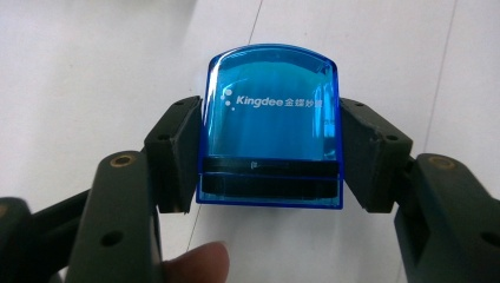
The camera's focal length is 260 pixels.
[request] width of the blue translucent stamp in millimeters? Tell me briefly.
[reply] 51 mm or so.
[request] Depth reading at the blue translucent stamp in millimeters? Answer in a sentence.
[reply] The blue translucent stamp sits about 92 mm away.
